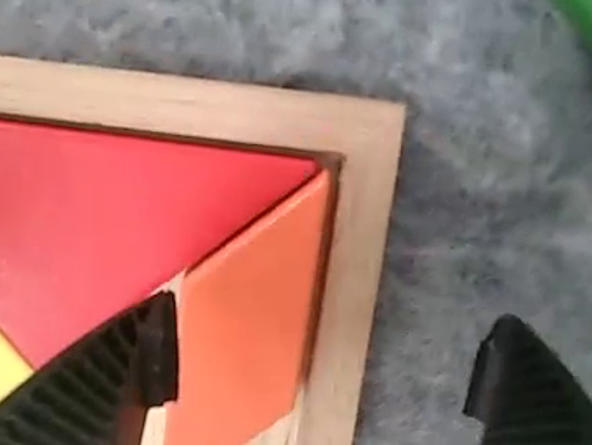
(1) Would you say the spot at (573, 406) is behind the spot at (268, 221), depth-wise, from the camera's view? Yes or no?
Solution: No
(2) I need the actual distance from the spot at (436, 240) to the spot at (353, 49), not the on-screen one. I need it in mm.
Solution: 42
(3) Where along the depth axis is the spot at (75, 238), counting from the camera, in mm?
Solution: 134
